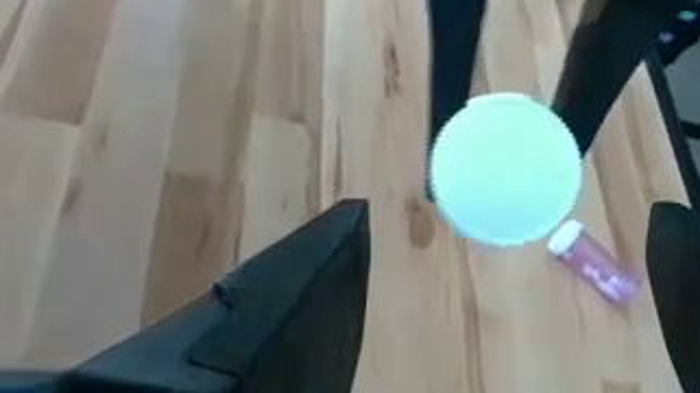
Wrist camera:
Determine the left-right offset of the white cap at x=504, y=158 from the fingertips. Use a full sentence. The arm's lateral step to align the jaws with the white cap at x=504, y=158 is 0.2 centimeters to the left.
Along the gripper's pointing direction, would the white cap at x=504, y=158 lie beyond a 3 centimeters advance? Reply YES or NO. NO.
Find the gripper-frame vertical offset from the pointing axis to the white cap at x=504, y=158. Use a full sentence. The TCP, moving up or down in the tool frame to center on the white cap at x=504, y=158, needs to go 0.7 centimeters up.
